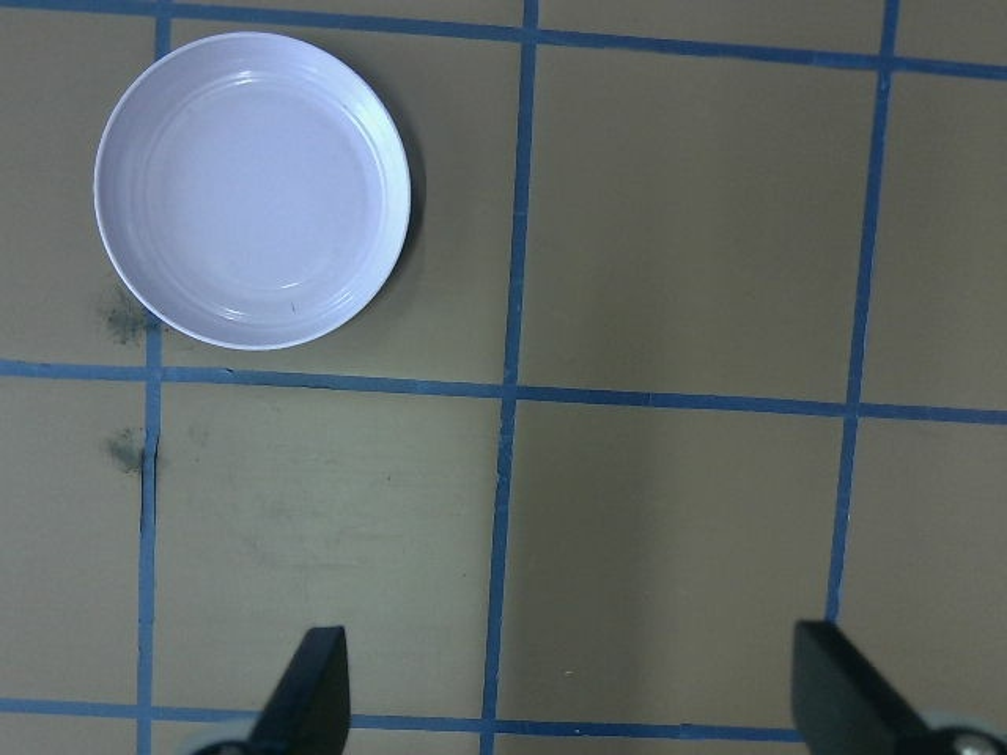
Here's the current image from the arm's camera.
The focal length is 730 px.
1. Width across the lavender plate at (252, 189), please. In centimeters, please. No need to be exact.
~20 cm
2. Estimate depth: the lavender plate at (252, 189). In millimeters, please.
~481 mm
